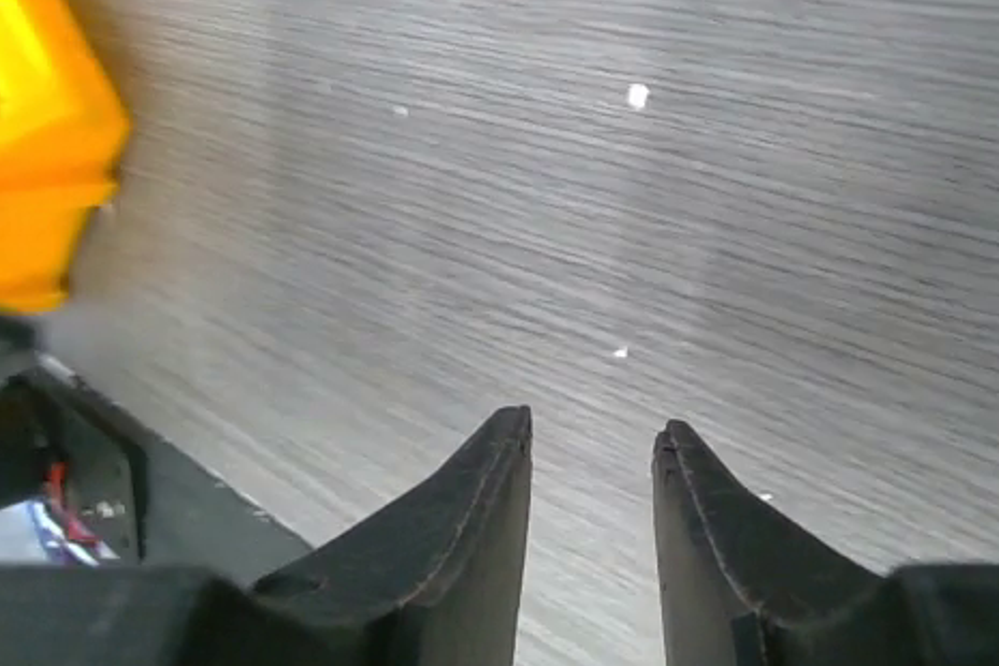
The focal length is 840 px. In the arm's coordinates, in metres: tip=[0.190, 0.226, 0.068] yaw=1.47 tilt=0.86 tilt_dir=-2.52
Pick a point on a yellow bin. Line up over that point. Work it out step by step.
Yellow bin: pixel (22, 123)
Where the gripper would land: (737, 363)
Offset right in the picture ≈ -0.255 m
Offset up in the picture ≈ 0.048 m
Picture right, in the arm's axes = (cos(yaw), sin(yaw)) = (cos(1.47), sin(1.47)) = (0.101, 0.995)
Picture up, in the arm's axes = (-sin(yaw), cos(yaw)) = (-0.995, 0.101)
Move = offset right · picture right + offset up · picture up = -0.255 · (0.101, 0.995) + 0.048 · (-0.995, 0.101) = (-0.074, -0.249) m
Goal = tip + move = (0.190, 0.226) + (-0.074, -0.249) = (0.116, -0.023) m
Length of the move = √((-0.074)² + (-0.249)²) = 0.260 m
Lined up already (within 0.02 m)? 0.260 ≥ 0.02, so no
